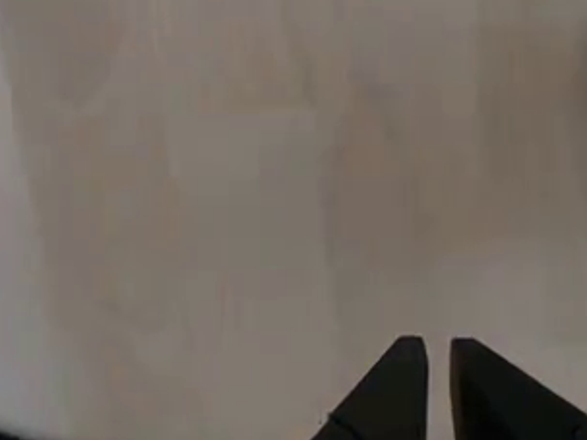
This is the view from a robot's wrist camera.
(1) Please tell me the depth of pixel (543, 320) as seen from the camera. Give it in cm. Answer in a sentence.
Solution: The estimated depth of pixel (543, 320) from the camera is 15.8 cm.
(2) Need the farther of pixel (549, 95) and pixel (225, 371) from the camera. Answer in a sentence.
Solution: For pixel (549, 95) versus pixel (225, 371), the deeper object is pixel (225, 371).
(3) From this vantage point, how far off is pixel (155, 355)? Give it in cm. Answer in a sentence.
Solution: From the viewpoint of this photo, pixel (155, 355) is 18.5 cm away.
(4) Depth to pixel (101, 247), please. Give it in cm. Answer in a sentence.
Solution: From the lens, pixel (101, 247) is about 18.1 cm away.
(5) Compare the depth of pixel (522, 22) and pixel (185, 159); which is closer to the camera? Answer in a sentence.
Solution: Weighing pixel (522, 22) against pixel (185, 159) for camera distance, the nearer is pixel (522, 22).
